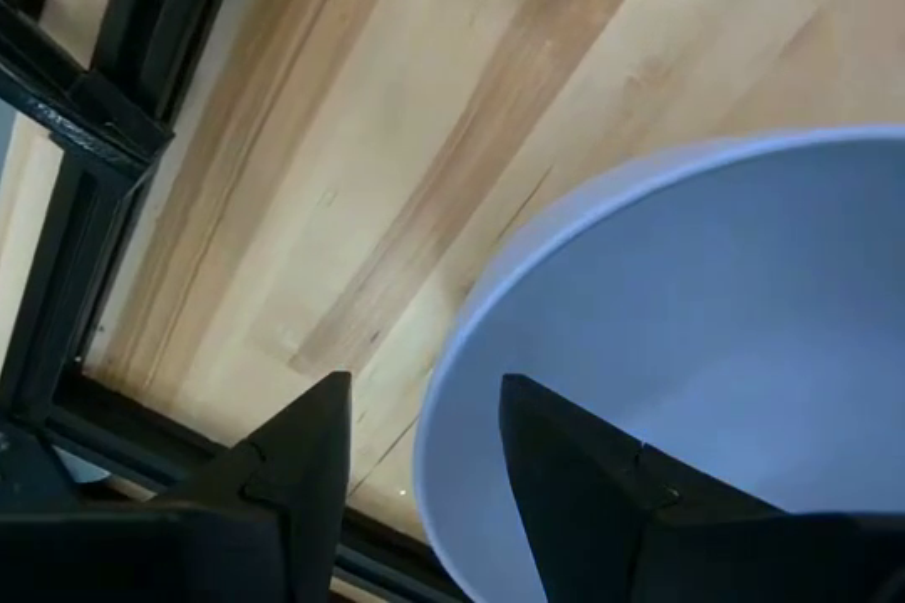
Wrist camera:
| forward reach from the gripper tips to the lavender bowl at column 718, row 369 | 6.7 cm |
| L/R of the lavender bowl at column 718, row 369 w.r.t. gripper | right |
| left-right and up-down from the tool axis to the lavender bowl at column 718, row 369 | right by 10.2 cm / down by 2.7 cm |
